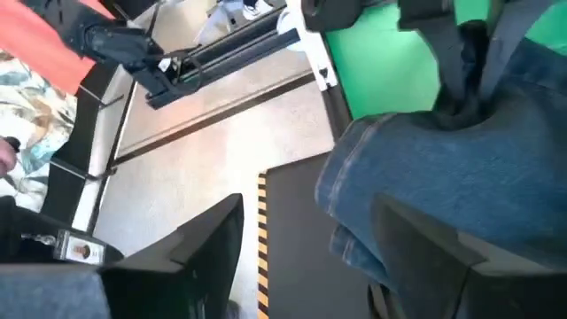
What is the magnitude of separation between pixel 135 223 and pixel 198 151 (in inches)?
20.05

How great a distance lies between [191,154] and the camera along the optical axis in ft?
5.361

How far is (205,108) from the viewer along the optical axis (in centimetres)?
180.3

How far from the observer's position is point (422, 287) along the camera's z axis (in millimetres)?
78

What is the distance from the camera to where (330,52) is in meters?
0.322

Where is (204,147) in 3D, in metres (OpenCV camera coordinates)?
(-0.443, -0.075, 1.615)

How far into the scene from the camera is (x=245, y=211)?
127.3 cm

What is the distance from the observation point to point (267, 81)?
65.68 inches

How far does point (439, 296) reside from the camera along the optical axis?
7.1cm

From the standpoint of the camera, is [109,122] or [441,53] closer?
[441,53]

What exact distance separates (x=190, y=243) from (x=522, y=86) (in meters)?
0.229

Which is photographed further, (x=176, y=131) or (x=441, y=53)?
(x=176, y=131)

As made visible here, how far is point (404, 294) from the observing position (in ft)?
0.289

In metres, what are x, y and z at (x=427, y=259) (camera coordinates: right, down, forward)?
(0.038, 0.026, 0.075)

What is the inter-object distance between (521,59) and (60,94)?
242.0cm

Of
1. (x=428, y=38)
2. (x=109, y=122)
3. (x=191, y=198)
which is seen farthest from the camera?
(x=109, y=122)

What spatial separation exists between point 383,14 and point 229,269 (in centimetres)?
35.3

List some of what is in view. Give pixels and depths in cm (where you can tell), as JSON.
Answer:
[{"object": "floor", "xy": [213, 133], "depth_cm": 164.1}, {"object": "black mat", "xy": [292, 239]}]
